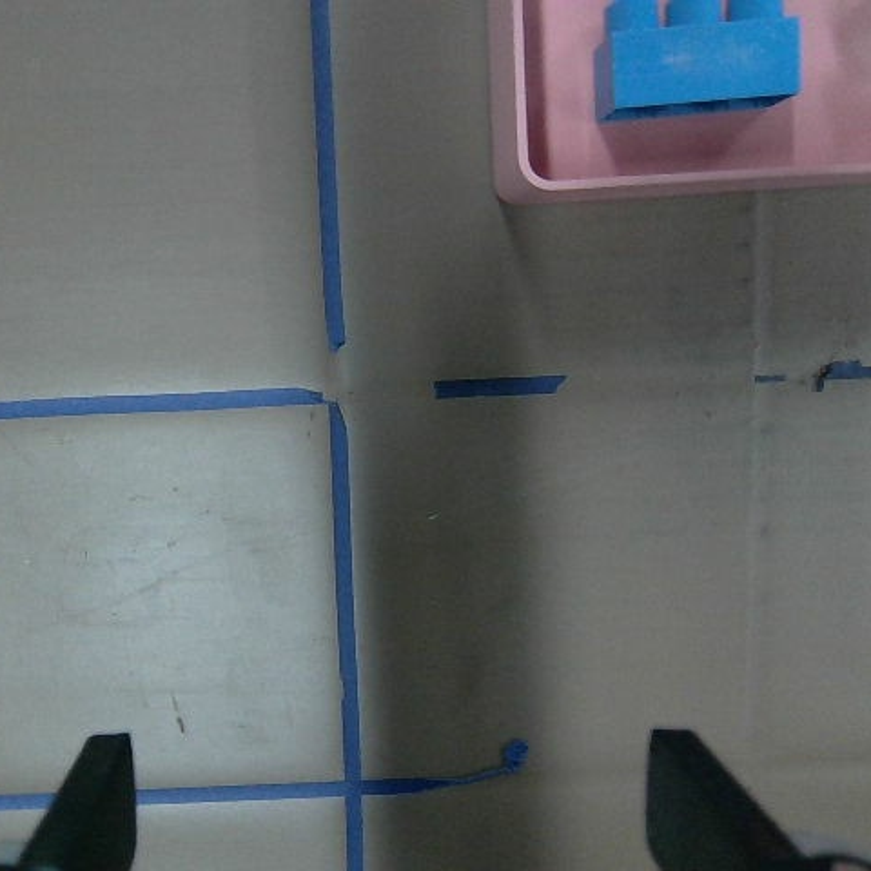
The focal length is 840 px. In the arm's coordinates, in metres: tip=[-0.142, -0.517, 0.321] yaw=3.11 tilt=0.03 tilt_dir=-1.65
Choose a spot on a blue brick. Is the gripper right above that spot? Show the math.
Blue brick: at (706, 62)
Where the gripper would land: (355, 490)
Offset right in the image ≈ 0.183 m
Offset up in the image ≈ 0.222 m
Image right, in the arm's axes = (cos(yaw), sin(yaw)) = (cos(3.11), sin(3.11)) = (-1.000, 0.032)
Image up, in the arm's axes = (-sin(yaw), cos(yaw)) = (-0.032, -1.000)
Move = offset right * image right + offset up * image up = 0.183 * (-1.000, 0.032) + 0.222 * (-0.032, -1.000) = (-0.190, -0.216) m
Target = tip + move = (-0.142, -0.517) + (-0.190, -0.216) = (-0.332, -0.733) m
Distance to move = sqrt((-0.190)^2 + (-0.216)^2) = 0.288 m
Lined up (within 0.02 m)? 0.288 >= 0.02, so no
